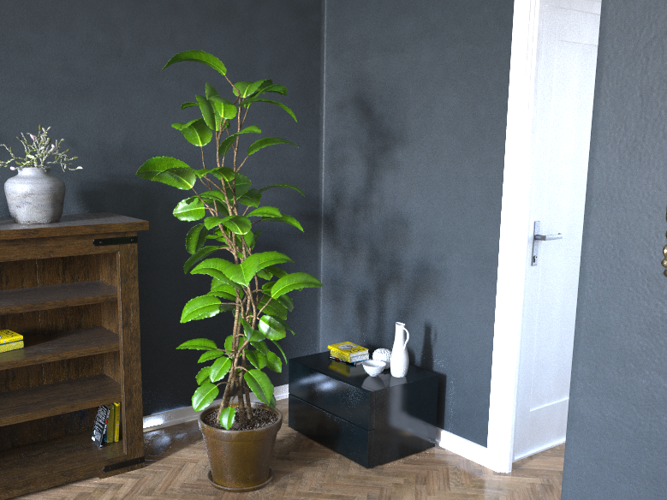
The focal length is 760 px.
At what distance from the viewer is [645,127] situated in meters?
1.72

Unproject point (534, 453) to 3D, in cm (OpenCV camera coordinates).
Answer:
(101, 102, 378)

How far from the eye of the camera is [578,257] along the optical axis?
3.83 metres

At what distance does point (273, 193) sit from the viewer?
14.1 feet

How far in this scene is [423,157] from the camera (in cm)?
384

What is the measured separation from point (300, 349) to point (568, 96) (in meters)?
2.08

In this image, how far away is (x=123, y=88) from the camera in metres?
3.68

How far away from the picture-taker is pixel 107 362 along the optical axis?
3.69 m

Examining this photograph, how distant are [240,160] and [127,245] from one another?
3.31ft

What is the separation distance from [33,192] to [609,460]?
7.90ft

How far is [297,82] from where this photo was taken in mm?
4304

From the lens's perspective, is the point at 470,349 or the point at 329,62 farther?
the point at 329,62

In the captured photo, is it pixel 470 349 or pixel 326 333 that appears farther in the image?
pixel 326 333

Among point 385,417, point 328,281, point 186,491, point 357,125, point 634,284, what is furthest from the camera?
point 328,281

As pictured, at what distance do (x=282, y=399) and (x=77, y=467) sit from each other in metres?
1.45

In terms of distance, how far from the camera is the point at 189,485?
335 centimetres

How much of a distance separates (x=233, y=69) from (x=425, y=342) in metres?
1.75

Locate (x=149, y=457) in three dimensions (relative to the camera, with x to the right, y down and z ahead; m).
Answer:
(-0.90, 1.01, 3.63)

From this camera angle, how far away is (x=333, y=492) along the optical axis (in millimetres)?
3314

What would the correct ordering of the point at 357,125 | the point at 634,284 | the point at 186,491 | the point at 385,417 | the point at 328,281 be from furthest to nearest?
the point at 328,281 → the point at 357,125 → the point at 385,417 → the point at 186,491 → the point at 634,284

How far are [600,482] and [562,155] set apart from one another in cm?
208

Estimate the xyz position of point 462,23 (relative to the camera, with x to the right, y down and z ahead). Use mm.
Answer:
(598, -1047, 3584)

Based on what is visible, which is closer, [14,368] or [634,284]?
[634,284]
